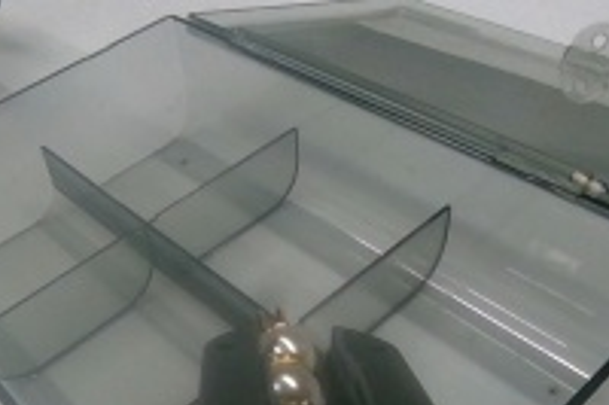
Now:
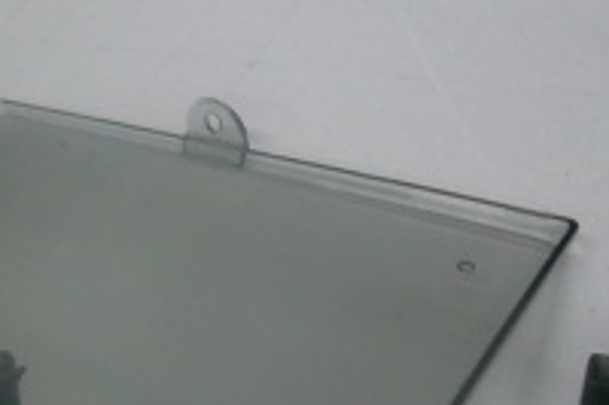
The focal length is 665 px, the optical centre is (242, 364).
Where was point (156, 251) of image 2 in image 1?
[547, 102]
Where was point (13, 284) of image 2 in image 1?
[432, 99]
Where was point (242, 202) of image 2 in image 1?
out of view
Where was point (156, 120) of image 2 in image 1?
[537, 33]
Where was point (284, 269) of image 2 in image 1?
out of view
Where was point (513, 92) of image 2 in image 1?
out of view
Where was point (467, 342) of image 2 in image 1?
out of view
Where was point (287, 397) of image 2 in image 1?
out of view
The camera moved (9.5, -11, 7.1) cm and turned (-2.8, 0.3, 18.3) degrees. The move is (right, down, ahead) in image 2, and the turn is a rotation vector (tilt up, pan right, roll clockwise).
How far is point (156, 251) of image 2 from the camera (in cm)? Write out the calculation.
In image 1: (547, 102)
Lens distortion: small
Corrected for the turn = (547, 102) rotated by (2.8, -0.3, -18.3) degrees = (445, -20)
Parallax in x = 445 - 156 = 289 px
Pixels from centre = 445 - 242 = 203 px
Depth = (focal length * move right - pixels from centre * move ahead) / parallax = (665 * 9.5 - 203 * 7.1) / 289 = (6317.5 - 1441.3) / 289 = 4876.2 / 289 = 16.9 cm
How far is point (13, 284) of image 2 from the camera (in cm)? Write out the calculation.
In image 1: (432, 99)
Lens distortion: small
Corrected for the turn = (432, 99) rotated by (2.8, -0.3, -18.3) degrees = (333, 14)
Parallax in x = 333 - 13 = 320 px
Pixels from centre = 333 - 242 = 91 px
Depth = (focal length * move right - pixels from centre * move ahead) / parallax = (665 * 9.5 - 91 * 7.1) / 320 = (6317.5 - 646.1) / 320 = 5671.4 / 320 = 17.7 cm
